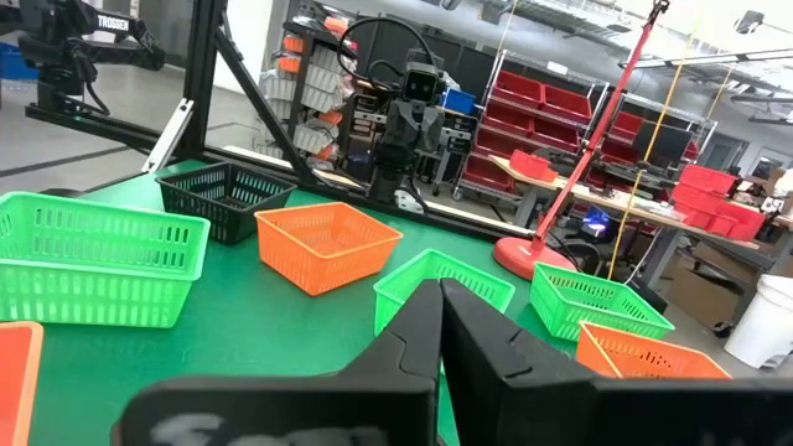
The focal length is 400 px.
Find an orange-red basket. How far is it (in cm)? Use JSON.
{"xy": [320, 262], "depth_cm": 39.6}
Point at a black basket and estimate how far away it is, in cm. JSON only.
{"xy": [224, 191], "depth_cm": 57.2}
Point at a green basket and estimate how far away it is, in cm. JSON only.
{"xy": [92, 278], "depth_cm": 27.0}
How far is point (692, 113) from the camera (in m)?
3.745
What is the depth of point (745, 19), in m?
3.338
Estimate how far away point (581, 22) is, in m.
3.772
